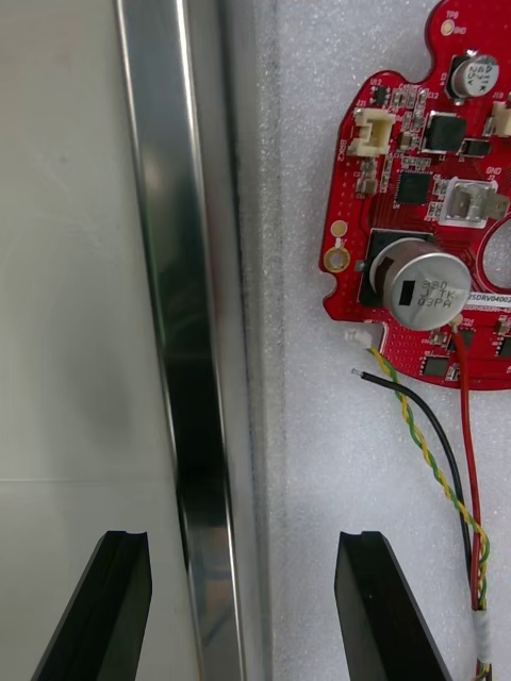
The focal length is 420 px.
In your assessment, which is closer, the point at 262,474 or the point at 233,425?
the point at 233,425

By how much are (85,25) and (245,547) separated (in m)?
0.127

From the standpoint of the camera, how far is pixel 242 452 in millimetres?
101

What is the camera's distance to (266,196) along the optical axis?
0.094 m

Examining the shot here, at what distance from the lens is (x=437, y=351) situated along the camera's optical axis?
0.105m

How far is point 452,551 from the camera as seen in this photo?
0.425ft

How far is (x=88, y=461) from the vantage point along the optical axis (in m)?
0.124

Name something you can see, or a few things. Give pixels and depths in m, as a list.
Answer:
- circuit board [427,192]: 0.086 m

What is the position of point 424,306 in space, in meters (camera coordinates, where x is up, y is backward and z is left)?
(0.006, -0.081, -0.034)

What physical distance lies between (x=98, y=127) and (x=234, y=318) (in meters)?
0.054

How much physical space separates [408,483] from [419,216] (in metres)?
0.076

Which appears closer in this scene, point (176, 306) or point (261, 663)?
point (176, 306)

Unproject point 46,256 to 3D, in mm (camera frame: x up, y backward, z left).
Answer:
(21, -105, 50)

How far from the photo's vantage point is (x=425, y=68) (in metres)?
0.087

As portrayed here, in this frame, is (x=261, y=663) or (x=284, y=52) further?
(x=261, y=663)

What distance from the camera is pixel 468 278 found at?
79 millimetres

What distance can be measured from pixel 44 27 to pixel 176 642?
18.5 centimetres

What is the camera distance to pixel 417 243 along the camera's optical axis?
3.43 inches
